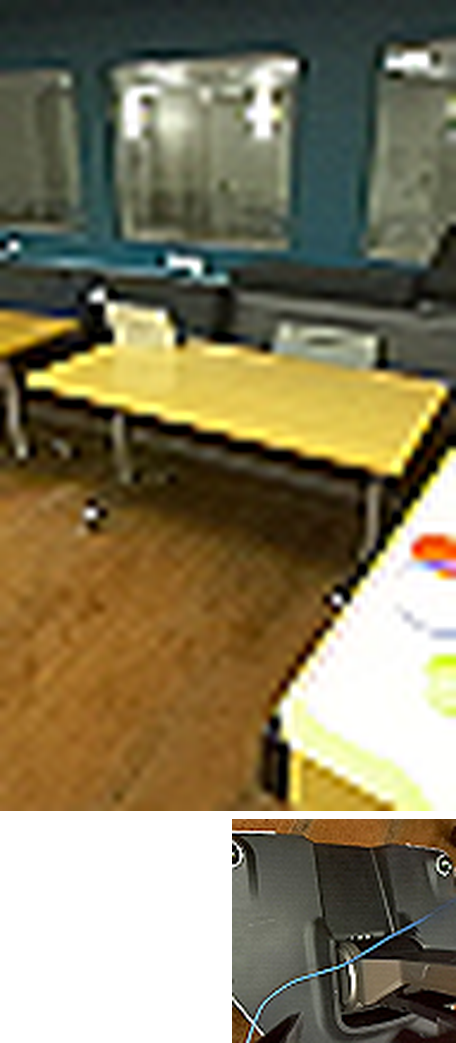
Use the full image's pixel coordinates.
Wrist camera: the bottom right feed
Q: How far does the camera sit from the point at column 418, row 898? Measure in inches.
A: 22.3
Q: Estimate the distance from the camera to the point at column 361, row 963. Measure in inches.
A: 13.5
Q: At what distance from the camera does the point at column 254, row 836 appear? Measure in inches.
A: 16.4
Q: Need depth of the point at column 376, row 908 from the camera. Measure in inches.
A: 21.2
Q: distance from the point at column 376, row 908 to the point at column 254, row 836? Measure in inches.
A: 12.2
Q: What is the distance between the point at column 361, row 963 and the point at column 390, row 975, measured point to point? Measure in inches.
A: 2.2
